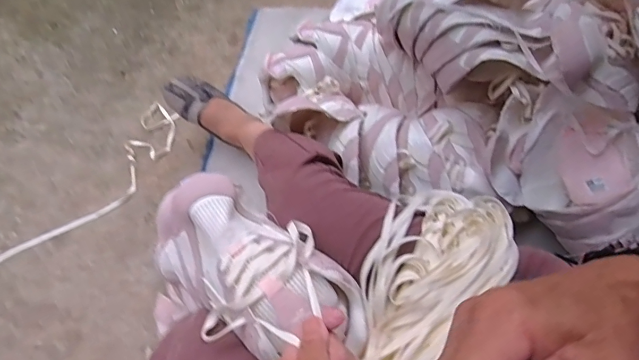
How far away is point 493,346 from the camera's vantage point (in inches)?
6.42

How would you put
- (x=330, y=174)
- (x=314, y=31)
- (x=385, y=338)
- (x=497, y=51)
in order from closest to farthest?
(x=385, y=338)
(x=330, y=174)
(x=497, y=51)
(x=314, y=31)

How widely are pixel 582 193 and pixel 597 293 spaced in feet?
1.762

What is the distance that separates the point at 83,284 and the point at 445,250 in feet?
2.457

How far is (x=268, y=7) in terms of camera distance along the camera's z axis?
1037 mm

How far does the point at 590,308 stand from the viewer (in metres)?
0.176

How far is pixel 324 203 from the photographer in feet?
1.528

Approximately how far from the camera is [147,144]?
3.105 ft

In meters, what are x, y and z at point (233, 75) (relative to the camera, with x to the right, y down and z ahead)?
(-0.197, -0.241, 0.985)

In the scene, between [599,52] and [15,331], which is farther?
[15,331]

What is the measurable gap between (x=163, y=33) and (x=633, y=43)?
974 mm

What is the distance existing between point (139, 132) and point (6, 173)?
304 millimetres

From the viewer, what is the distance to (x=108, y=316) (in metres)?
0.839

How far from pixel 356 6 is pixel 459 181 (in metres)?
0.478

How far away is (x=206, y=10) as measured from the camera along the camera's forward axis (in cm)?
106.4

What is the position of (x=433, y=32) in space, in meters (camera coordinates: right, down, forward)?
(0.178, -0.230, 0.643)

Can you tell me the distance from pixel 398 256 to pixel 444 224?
58mm

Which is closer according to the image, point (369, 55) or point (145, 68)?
point (369, 55)

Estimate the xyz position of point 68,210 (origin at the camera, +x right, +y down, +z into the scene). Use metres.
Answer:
(-0.528, 0.064, 0.933)

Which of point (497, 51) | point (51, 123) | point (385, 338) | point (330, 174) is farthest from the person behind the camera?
point (51, 123)

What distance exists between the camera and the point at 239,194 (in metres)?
0.467

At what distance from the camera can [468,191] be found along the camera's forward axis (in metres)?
0.673

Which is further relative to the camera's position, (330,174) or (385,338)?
(330,174)
